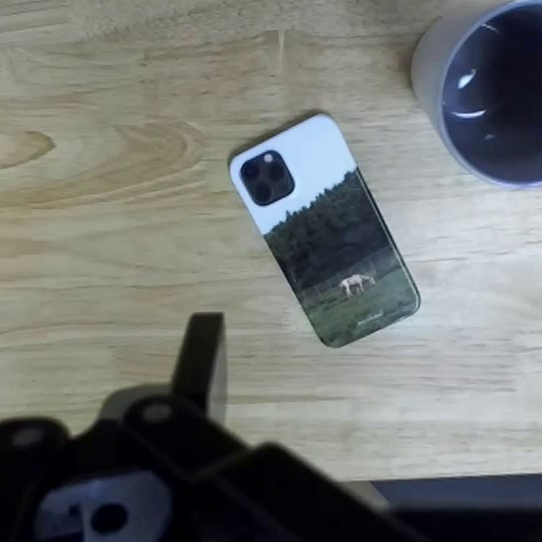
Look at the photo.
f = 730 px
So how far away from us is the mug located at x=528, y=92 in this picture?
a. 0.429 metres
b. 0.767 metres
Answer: a. 0.429 metres
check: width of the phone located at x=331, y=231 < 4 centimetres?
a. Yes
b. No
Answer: b. No
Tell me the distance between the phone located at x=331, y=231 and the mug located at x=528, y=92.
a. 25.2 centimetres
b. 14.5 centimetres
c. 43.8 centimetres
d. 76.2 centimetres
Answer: b. 14.5 centimetres
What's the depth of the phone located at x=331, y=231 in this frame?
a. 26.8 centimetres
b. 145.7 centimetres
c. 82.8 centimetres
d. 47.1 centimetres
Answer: d. 47.1 centimetres
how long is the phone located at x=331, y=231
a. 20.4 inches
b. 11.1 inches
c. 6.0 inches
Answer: c. 6.0 inches
